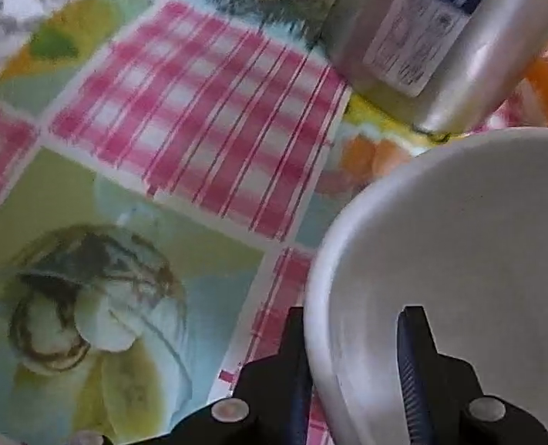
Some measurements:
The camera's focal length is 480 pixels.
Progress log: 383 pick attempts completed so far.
[request] How far off is the spot at pixel (105, 222) from the point at (508, 288)? Tell me briefly.
[reply] Around 156mm.
[request] The spot at pixel (69, 17) nearer to the lens than the point at (508, 288)? Yes or no?
[reply] No
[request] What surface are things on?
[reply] A colourful patterned tablecloth
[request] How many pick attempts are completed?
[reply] So far, 383 pick attempts have been completed.
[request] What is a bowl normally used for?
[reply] A bowl is normally used for holding or serving food.
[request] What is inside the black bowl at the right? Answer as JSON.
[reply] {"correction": "The bowl at the right is white, not black", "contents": "nothing visible apart from the gripper's finger"}
